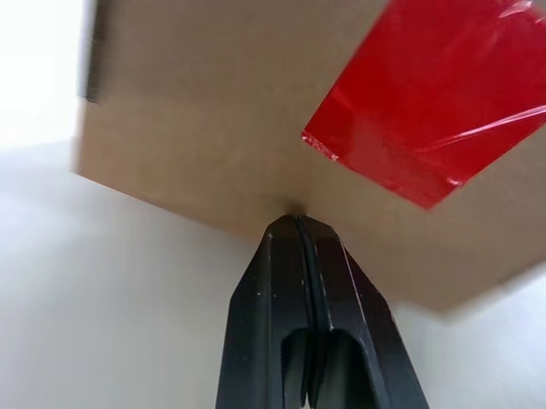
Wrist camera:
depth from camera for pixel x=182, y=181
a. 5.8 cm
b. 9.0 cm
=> b
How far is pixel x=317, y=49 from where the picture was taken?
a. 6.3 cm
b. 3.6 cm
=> a
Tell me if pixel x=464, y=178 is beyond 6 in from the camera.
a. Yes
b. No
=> b
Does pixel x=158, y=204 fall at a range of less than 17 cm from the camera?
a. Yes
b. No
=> a
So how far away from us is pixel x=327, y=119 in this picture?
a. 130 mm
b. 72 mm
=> b
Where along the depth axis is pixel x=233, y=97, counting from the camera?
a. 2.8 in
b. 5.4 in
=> a
